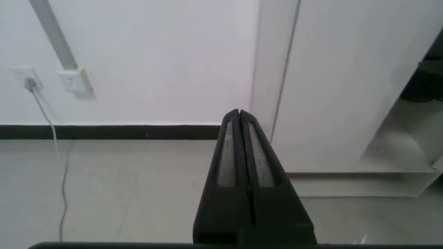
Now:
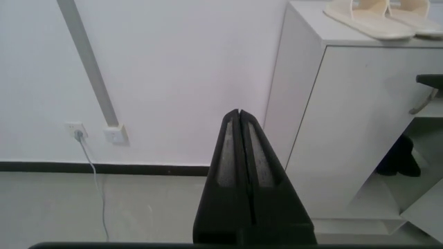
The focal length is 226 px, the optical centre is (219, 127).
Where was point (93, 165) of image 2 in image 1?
[54, 128]
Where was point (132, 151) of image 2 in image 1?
[99, 106]
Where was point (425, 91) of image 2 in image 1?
out of view
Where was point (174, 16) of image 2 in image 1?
out of view
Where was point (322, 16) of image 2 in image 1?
out of view
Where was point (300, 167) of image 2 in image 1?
[300, 78]
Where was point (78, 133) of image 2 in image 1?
[29, 81]
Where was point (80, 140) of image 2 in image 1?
[33, 92]
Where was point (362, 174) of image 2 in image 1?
[384, 92]
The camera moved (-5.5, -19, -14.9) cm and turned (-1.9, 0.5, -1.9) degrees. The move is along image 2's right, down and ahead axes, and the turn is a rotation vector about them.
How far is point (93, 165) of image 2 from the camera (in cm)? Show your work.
Match in image 1: (54, 128)
Lens distortion: small
Corrected for the turn = (54, 128) rotated by (1.9, -0.5, 1.9) degrees = (51, 115)
Shift in y = 115 - 165 = -50 px
Pixels from centre = 115 - 127 = -12 px
Depth = (focal length * move down - pixels from centre * move ahead) / shift = (226 * (-19) - (-12) * (-14.9)) / (-50) = (-4294 - 178.8) / (-50) = -4472.8 / (-50) = 89.5 cm
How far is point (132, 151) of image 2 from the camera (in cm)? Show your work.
Match in image 1: (99, 106)
Lens distortion: small
Corrected for the turn = (99, 106) rotated by (1.9, -0.5, 1.9) degrees = (97, 94)
Shift in y = 94 - 151 = -57 px
Pixels from centre = 94 - 127 = -33 px
Depth = (focal length * move down - pixels from centre * move ahead) / shift = (226 * (-19) - (-33) * (-14.9)) / (-57) = (-4294 - 491.7) / (-57) = -4785.7 / (-57) = 84.0 cm
